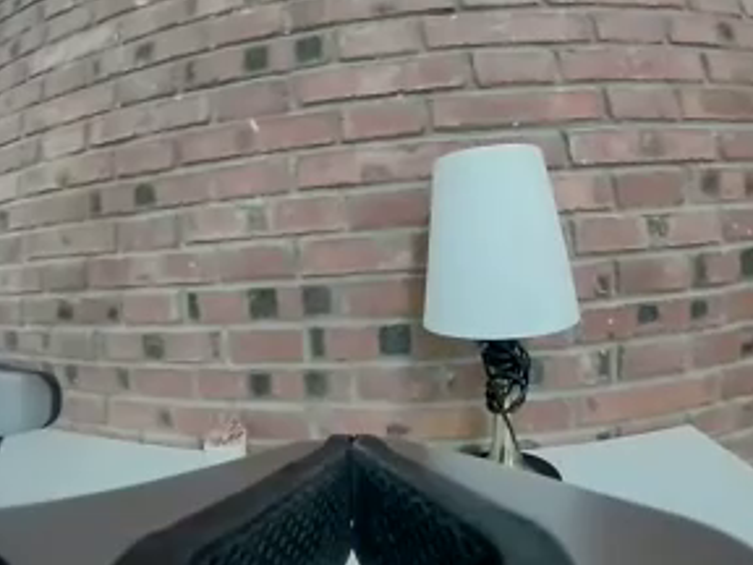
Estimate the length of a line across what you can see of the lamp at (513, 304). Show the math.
Real span ≈ 14.0 cm
Edges: (427, 304), (576, 304)
Span in pixels = 576 − 427 = 149 px
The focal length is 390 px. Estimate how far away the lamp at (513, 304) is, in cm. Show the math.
Distance = focal length × real span ÷ span in pixels = 390 × 14.0 ÷ 149 = 36.6 cm
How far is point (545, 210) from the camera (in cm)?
34.2
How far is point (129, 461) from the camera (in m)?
0.525
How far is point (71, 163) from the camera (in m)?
0.602
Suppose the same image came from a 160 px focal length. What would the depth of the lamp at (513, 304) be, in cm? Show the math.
Distance = focal length × real span ÷ span in pixels = 160 × 14.0 ÷ 149 = 15.0 cm
